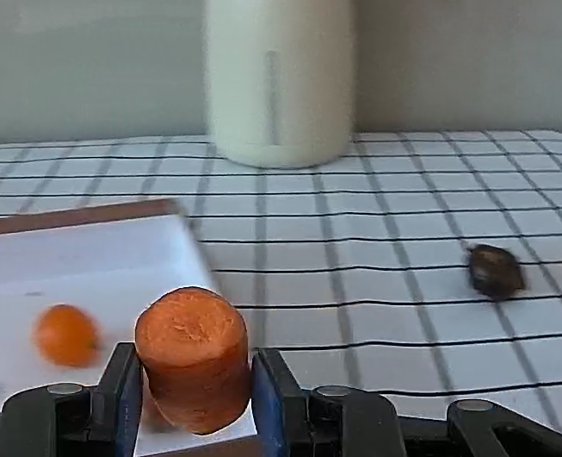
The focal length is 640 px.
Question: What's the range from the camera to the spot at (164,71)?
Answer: about 631 mm

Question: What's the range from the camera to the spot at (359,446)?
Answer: about 88 mm

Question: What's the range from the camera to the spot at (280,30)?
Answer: about 504 mm

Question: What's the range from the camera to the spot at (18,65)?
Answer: about 621 mm

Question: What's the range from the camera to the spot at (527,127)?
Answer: about 670 mm

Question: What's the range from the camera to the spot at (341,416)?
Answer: about 100 mm

